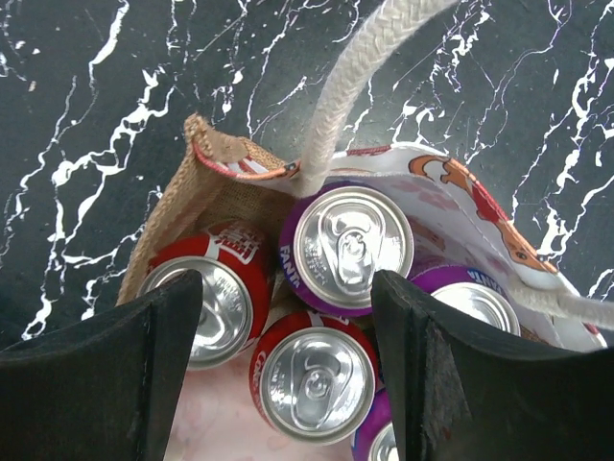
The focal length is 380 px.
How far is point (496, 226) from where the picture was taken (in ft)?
0.462

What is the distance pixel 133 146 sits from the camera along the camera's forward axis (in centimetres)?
27.3

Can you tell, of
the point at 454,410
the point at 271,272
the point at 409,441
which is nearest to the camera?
the point at 454,410

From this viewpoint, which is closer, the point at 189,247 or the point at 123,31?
the point at 189,247

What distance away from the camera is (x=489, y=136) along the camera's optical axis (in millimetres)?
273

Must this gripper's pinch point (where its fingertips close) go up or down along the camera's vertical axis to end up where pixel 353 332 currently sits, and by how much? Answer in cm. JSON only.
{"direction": "down", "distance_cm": 3.0}

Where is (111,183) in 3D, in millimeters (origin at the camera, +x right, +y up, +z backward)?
(-144, 37, -276)

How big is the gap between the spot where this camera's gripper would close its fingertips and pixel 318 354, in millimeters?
48

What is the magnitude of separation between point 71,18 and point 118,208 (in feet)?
0.442

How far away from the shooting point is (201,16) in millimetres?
260

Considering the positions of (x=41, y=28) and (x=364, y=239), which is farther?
(x=41, y=28)

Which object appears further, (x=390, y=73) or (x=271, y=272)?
(x=390, y=73)

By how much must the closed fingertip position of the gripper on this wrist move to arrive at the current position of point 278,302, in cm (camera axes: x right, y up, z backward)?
(-0.9, -2.3, -7.0)

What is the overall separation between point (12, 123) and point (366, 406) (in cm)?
30.4

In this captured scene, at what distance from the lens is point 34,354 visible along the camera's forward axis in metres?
0.065

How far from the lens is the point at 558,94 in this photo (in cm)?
26.9

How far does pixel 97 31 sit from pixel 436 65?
0.788ft

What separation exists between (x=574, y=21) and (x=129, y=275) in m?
0.325

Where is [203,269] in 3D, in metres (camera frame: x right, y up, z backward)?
(-0.046, -0.016, -0.169)

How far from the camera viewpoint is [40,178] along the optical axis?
0.904ft

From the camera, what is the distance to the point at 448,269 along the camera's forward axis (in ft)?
0.595

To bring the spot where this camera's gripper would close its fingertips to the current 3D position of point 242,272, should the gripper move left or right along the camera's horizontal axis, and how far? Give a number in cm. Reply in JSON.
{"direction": "left", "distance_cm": 2.2}

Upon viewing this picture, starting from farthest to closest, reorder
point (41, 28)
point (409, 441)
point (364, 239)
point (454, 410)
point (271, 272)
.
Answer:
point (41, 28), point (271, 272), point (364, 239), point (409, 441), point (454, 410)

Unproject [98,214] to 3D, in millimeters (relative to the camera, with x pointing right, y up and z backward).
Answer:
(-156, 14, -279)

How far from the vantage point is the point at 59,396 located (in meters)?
0.060

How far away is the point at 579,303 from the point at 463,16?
22.1cm
